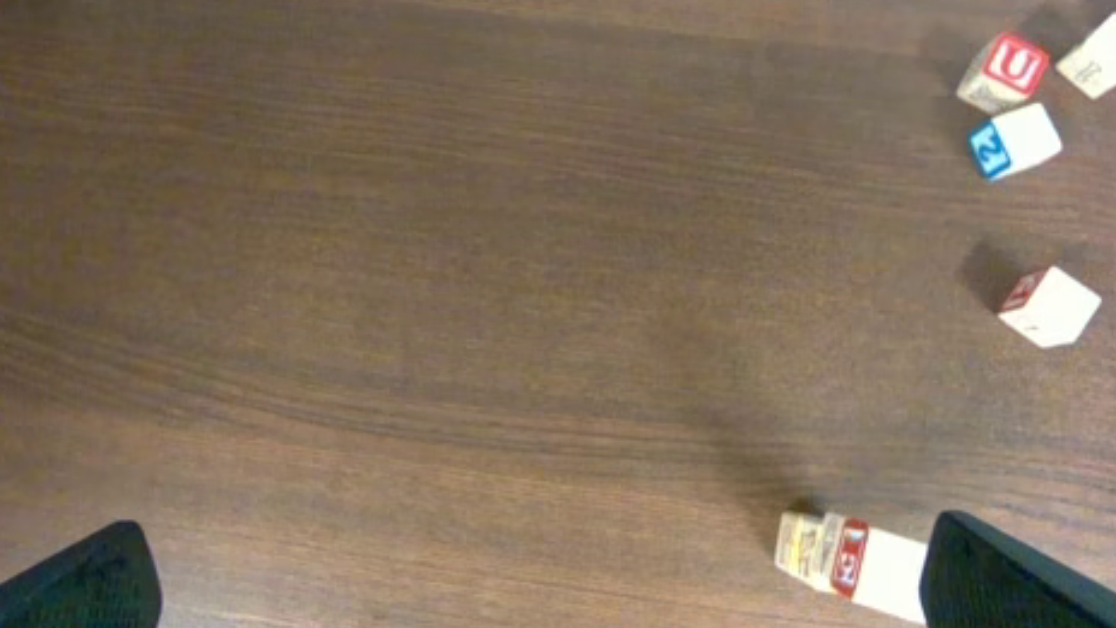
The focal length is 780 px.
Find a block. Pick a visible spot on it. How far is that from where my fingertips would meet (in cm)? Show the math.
Where the fingertips would meet: at (539, 560), depth ≈ 9.5 cm
Block: at (1049, 309), depth ≈ 41.7 cm
Forward = object depth − fingertip depth = 41.7 − 9.5 = 32.2 cm
Right of the fingertips ≈ 27.1 cm
Down from the fingertips ≈ -2.0 cm
Total distance = √(forward² + right² + down²) = √(32.2² + 27.1² + (-2.0)²) = 42.1 cm
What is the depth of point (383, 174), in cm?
47.5
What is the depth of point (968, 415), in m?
0.437
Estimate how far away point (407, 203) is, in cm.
47.1
